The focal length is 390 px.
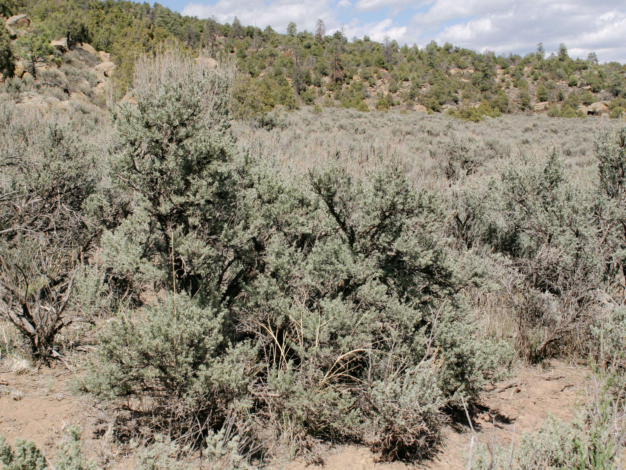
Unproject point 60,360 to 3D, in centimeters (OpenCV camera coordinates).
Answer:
(-254, 126, 403)

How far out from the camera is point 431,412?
315 centimetres

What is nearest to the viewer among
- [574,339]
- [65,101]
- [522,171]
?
[574,339]

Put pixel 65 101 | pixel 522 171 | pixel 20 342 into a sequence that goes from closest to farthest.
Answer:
pixel 20 342 < pixel 522 171 < pixel 65 101

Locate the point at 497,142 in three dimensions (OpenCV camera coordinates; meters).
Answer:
(7.68, -3.82, 15.86)

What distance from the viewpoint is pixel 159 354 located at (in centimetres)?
302

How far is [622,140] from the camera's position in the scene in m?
6.16

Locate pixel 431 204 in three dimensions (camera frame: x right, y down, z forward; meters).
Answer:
(1.17, -0.30, 3.79)

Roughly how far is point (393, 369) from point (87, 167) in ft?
19.0

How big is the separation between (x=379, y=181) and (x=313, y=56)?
154 feet

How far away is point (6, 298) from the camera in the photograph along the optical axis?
13.5 ft

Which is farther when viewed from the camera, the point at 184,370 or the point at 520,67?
the point at 520,67

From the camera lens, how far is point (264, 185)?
427 cm

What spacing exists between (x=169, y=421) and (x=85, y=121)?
1381 cm

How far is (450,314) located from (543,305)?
78.3 inches

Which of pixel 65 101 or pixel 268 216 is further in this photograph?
pixel 65 101

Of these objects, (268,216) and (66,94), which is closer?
(268,216)

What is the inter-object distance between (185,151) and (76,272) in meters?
2.10

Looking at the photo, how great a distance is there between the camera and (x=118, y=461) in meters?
2.84

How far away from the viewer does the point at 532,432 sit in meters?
3.18

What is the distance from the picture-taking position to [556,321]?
4.70m

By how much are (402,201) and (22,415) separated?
3.68 metres

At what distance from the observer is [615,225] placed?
5530 millimetres
